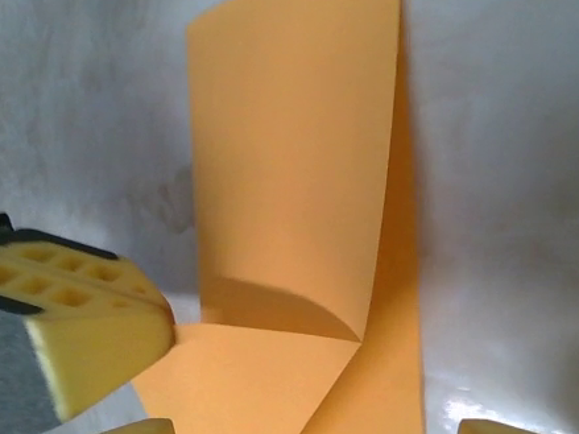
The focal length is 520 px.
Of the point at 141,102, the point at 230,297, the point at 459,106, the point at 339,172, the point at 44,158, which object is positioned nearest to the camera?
the point at 459,106

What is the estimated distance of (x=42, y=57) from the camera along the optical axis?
13.16 inches

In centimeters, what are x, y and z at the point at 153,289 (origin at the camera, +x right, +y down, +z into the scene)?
(-4.4, 2.4, 17.1)

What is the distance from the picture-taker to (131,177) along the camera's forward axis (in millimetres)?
243

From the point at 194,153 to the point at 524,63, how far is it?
0.414 feet

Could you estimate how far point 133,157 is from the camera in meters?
0.238

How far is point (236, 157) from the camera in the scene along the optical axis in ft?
0.566

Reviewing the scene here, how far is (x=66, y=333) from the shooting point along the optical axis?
0.474 feet

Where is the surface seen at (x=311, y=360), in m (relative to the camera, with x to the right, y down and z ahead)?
(0.006, 0.040, 0.142)

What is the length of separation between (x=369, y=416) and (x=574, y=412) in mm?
54

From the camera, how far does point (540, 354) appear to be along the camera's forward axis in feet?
0.315

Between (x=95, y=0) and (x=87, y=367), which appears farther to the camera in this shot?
(x=95, y=0)

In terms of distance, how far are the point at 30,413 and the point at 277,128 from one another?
4.31 inches

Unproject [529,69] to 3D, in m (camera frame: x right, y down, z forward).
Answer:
(0.044, -0.027, 0.095)

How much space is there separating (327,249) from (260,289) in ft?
0.120

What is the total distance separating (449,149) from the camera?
0.109 meters

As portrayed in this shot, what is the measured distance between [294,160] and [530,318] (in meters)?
0.078

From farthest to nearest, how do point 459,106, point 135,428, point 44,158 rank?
point 44,158, point 459,106, point 135,428

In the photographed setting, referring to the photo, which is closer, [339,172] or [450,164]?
[450,164]

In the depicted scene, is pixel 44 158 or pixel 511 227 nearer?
pixel 511 227

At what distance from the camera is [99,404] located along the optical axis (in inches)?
12.33

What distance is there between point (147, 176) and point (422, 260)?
148 mm

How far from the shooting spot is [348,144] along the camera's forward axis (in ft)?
0.434
